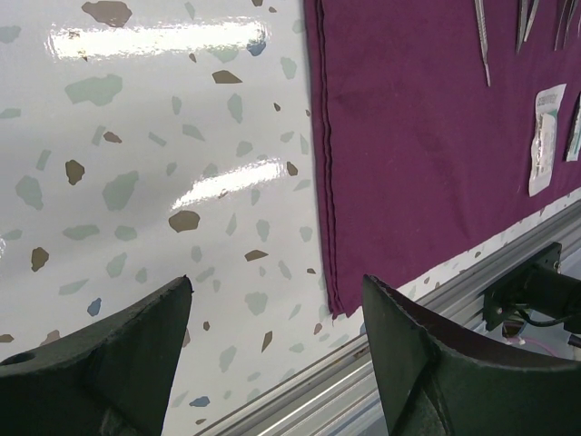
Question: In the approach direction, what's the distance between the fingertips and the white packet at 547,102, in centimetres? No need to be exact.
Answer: 31 cm or so.

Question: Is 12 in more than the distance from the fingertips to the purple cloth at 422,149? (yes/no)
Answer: yes

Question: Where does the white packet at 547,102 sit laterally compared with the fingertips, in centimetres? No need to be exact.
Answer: About 31 cm right, I think.

